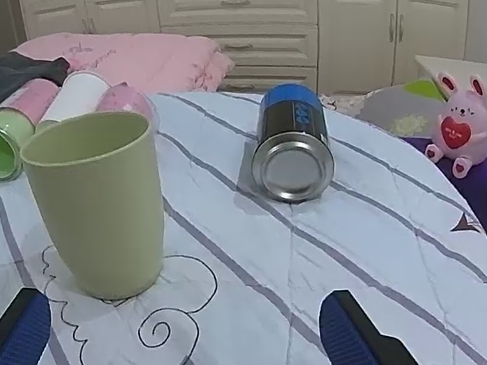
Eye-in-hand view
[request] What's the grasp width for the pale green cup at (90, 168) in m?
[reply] Around 0.070 m
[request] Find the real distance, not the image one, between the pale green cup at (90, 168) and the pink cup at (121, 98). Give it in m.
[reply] Around 0.205 m
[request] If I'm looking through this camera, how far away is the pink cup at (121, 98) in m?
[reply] Around 0.393 m
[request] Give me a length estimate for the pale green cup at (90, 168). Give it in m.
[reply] Around 0.121 m
